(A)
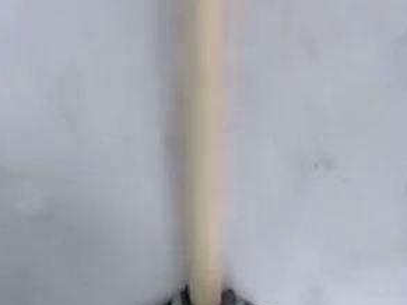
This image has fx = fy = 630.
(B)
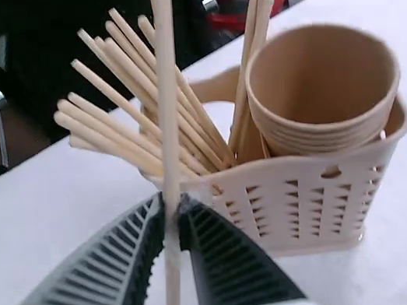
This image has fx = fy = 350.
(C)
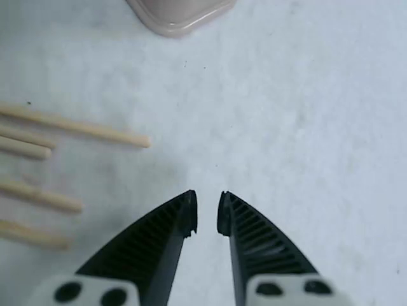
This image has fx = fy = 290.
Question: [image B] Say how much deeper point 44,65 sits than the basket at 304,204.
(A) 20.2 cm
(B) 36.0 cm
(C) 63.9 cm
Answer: B

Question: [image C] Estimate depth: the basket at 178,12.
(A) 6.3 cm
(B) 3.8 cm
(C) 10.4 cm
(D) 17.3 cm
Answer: D

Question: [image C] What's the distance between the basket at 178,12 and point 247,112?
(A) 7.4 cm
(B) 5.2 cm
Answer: A

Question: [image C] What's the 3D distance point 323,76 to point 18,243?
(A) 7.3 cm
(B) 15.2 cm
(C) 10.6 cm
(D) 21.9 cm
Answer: D

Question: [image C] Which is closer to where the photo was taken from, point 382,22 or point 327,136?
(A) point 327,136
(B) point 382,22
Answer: A

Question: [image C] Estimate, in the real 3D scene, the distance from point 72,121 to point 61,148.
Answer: 1.6 cm.

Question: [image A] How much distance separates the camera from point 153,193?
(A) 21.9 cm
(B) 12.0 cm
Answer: B

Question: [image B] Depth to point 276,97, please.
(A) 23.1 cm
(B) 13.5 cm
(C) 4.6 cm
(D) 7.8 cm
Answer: A

